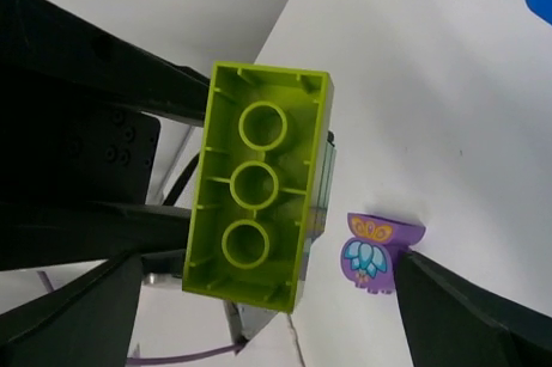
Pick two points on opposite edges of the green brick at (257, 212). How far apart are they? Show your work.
Actual size ≈ 6.3 cm
Edges: (245, 302), (277, 69)
Apparent size = √((277 − 245)² + (302 − 69)²) = 235 px
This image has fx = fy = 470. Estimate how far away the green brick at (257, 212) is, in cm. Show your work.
Depth = focal length × actual size ÷ apparent size = 470 × 6.3 ÷ 235 = 12.6 cm
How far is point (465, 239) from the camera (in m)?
0.351
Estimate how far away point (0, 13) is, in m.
0.121
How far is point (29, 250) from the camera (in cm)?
13.5
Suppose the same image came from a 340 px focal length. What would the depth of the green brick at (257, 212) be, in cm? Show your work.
Depth = focal length × actual size ÷ apparent size = 340 × 6.3 ÷ 235 = 9.1 cm
